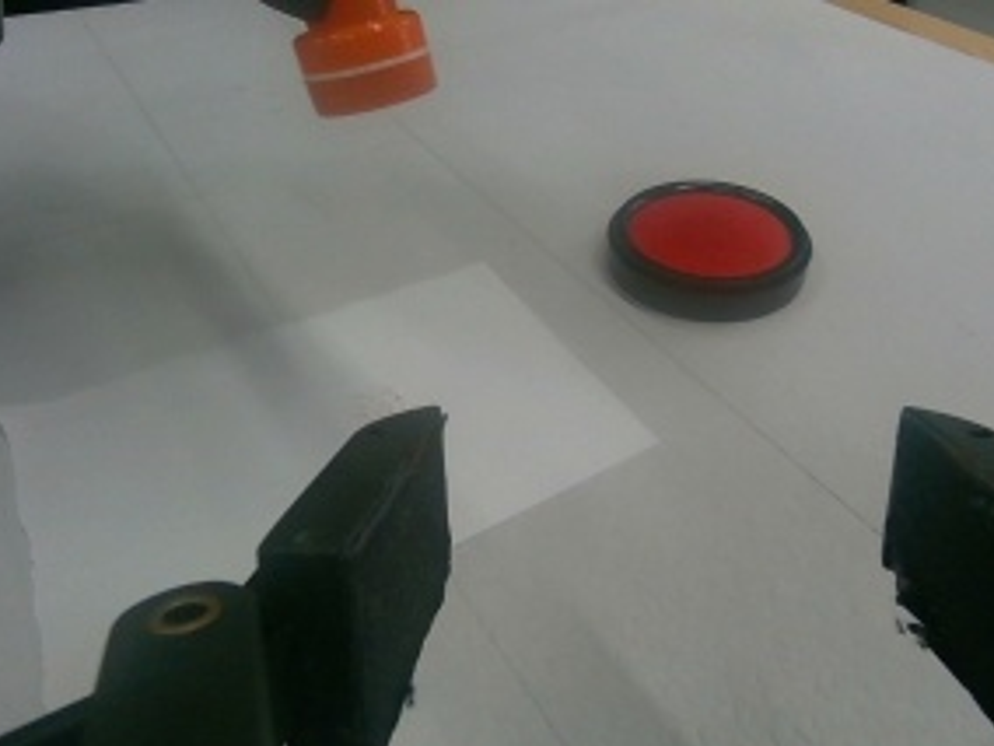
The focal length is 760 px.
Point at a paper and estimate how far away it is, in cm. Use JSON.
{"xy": [166, 464], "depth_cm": 19.8}
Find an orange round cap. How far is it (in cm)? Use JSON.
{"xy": [362, 47], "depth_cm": 14.1}
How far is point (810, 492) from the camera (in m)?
0.196
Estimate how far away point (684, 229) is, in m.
0.261
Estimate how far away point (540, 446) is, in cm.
20.5
